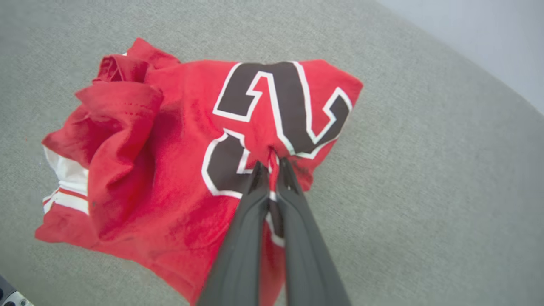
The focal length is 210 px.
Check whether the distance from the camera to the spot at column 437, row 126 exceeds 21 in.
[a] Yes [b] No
[b] No
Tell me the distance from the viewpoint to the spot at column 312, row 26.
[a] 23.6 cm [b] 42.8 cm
[a] 23.6 cm
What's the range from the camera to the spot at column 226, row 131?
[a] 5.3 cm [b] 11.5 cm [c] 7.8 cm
[b] 11.5 cm
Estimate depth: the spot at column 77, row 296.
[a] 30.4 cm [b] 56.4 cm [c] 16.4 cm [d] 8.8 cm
[c] 16.4 cm
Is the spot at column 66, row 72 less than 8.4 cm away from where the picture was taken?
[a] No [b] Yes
[a] No
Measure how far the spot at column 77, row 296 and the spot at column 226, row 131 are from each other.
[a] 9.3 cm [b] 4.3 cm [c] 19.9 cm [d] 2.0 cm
[c] 19.9 cm
